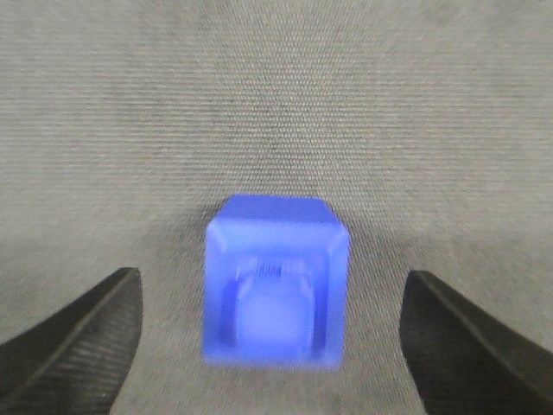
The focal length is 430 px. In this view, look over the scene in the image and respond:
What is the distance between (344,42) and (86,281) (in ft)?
0.536

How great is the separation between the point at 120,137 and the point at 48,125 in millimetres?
33

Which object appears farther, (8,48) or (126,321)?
(8,48)

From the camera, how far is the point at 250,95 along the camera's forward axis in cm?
19.6

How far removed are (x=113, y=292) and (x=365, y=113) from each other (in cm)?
14.0

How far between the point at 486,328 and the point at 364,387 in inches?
5.62

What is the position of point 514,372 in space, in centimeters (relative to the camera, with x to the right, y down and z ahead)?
(3.9, 2.9, 7.1)

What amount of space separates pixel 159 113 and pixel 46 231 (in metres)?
0.077

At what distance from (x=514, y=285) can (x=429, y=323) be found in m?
0.131

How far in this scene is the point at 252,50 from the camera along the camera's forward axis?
7.64 inches

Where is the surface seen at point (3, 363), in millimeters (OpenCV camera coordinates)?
(-46, 29, 72)

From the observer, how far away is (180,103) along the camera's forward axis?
0.196m

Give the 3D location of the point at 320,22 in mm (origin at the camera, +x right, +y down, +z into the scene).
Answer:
(19, -77, 193)

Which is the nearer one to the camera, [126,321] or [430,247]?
[126,321]

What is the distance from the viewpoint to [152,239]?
7.96 inches

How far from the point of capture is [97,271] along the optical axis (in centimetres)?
20.4

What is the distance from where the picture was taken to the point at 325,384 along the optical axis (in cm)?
21.1

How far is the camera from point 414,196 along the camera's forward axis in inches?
7.92

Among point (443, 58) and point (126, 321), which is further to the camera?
point (443, 58)

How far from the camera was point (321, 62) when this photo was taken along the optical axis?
195 millimetres

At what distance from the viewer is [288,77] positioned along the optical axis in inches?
7.70
